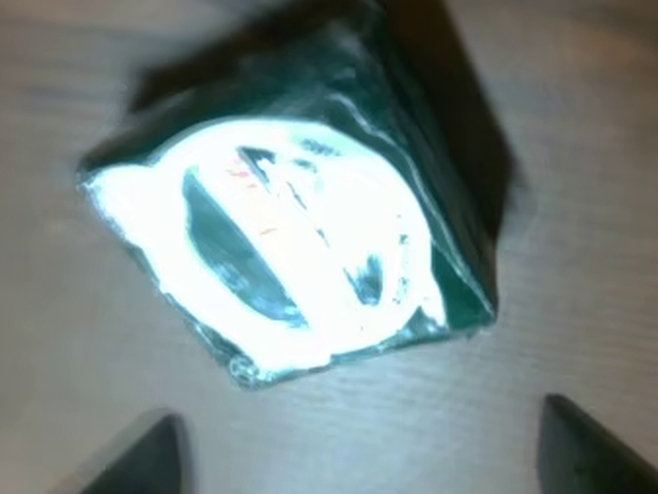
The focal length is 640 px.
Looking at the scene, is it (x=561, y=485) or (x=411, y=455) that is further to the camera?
(x=411, y=455)

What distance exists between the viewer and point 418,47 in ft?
0.379

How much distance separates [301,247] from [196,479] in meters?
0.130

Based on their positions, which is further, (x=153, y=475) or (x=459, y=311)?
(x=459, y=311)

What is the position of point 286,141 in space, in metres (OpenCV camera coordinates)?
(-0.007, -0.018, 0.107)

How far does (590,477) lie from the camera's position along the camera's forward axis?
74 millimetres

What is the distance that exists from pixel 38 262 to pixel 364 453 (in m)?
0.106

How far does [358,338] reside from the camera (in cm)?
12.5

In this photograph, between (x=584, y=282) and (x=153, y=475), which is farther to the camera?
(x=584, y=282)

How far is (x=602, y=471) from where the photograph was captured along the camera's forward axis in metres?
0.071

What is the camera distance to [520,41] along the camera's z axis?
11.1 centimetres

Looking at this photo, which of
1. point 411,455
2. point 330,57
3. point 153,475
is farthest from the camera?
point 411,455

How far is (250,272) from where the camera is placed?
0.402ft

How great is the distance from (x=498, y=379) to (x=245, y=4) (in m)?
0.109

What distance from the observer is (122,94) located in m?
0.132

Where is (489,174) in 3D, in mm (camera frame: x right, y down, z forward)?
(33, -15, 129)

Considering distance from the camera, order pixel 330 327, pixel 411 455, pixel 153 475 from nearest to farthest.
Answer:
pixel 153 475, pixel 330 327, pixel 411 455

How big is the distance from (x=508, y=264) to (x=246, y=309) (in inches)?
2.31

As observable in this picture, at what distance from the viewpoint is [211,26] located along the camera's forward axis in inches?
4.72

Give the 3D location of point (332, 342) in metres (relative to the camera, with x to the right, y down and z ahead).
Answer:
(0.001, 0.019, 0.127)

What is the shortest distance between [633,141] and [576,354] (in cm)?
5.8

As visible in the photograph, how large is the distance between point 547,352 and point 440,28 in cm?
8.4

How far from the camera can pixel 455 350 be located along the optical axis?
0.522 ft
